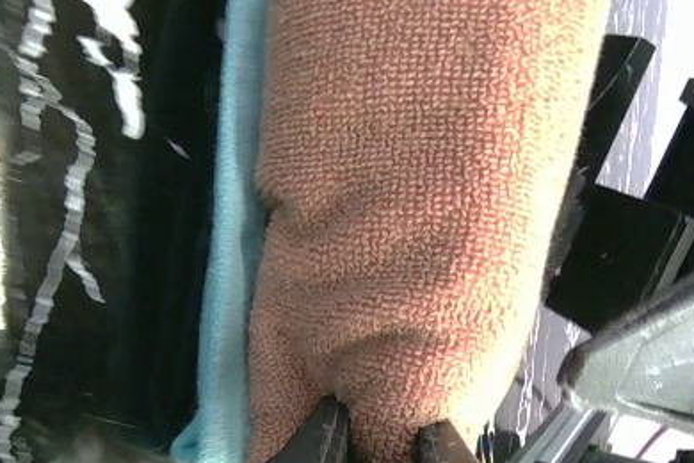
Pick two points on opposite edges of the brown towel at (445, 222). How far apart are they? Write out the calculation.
True size ~ 5.1 cm
Edge pixels: (269, 209), (549, 231)
Size in pixels = sqrt((549 - 269)**2 + (231 - 209)**2) = 281 px
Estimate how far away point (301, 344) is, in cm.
12.6
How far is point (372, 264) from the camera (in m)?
0.119
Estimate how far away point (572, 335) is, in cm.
48.1
